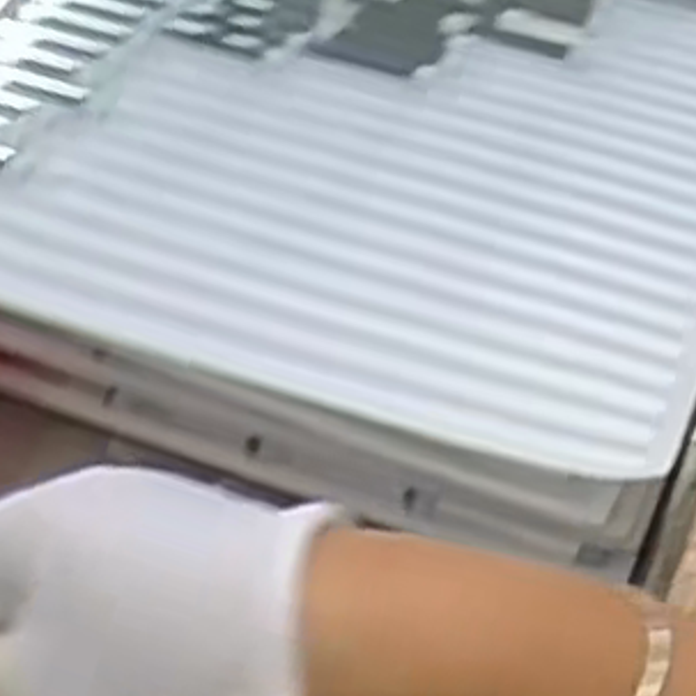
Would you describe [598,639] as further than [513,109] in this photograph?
No

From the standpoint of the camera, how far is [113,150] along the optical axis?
0.591 meters

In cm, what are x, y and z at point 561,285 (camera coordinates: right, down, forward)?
(8.3, -2.4, 53.7)

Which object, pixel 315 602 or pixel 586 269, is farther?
pixel 586 269

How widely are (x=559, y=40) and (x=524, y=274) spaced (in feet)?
0.563

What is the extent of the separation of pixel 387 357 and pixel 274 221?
92 mm

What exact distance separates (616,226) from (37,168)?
0.771 ft

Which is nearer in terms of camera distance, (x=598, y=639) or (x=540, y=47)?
(x=598, y=639)

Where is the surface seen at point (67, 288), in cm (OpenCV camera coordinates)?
(-10.2, -2.3, 52.5)

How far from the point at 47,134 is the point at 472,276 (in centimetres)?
18.8

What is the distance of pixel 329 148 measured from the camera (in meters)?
0.599

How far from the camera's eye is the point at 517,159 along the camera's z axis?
0.598 metres

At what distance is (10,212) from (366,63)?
183 millimetres

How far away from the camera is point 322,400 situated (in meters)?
0.482

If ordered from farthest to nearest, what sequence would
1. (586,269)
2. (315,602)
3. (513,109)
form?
1. (513,109)
2. (586,269)
3. (315,602)

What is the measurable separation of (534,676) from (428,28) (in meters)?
0.396

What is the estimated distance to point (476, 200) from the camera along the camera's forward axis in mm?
575

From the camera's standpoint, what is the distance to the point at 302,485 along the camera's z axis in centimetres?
55.4

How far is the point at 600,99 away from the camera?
63.6 cm

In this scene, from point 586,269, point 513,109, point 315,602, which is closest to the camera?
point 315,602

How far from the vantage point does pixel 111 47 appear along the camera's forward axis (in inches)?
25.38

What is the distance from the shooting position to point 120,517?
36.2 centimetres

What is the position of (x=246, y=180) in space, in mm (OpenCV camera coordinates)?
(-42, -70, 583)
